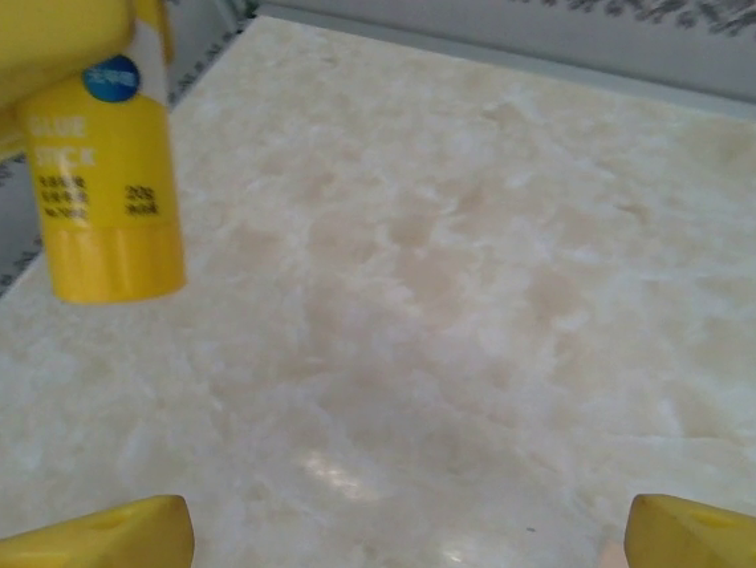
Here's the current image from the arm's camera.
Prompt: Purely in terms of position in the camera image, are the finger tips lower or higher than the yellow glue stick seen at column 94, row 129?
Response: lower

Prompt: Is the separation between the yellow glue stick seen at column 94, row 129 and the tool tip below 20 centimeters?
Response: yes

